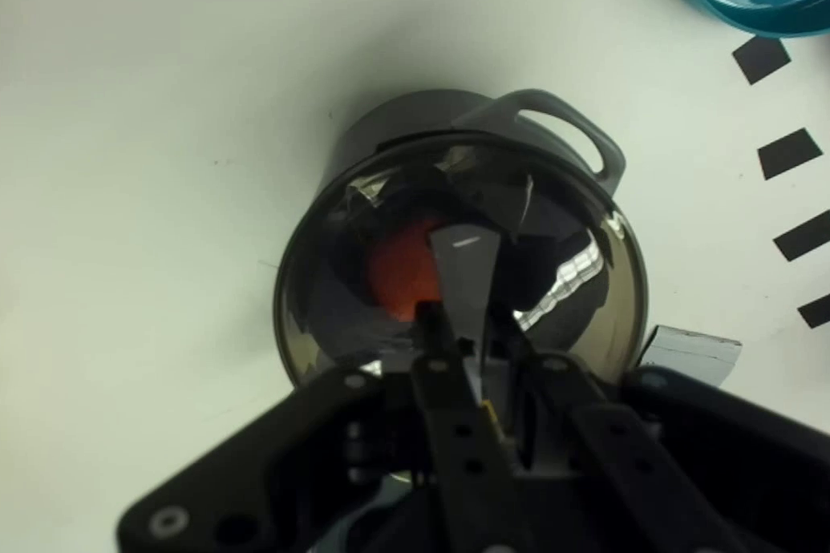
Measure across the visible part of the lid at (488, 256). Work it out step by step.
Physical span ≈ 11.0 cm
Endpoints: (283, 259), (639, 255)
Span in the image = √((639 − 283)² + (259 − 255)²) = 356 px
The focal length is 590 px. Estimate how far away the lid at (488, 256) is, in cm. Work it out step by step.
Distance from the camera = focal length × physical span / span in the image = 590 × 11.0 / 356 = 18.2 cm
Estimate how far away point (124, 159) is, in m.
0.289
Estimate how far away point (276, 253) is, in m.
0.315
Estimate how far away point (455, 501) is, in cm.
8.0
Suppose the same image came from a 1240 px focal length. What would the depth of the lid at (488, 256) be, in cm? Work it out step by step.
Distance from the camera = focal length × physical span / span in the image = 1240 × 11.0 / 356 = 38.3 cm
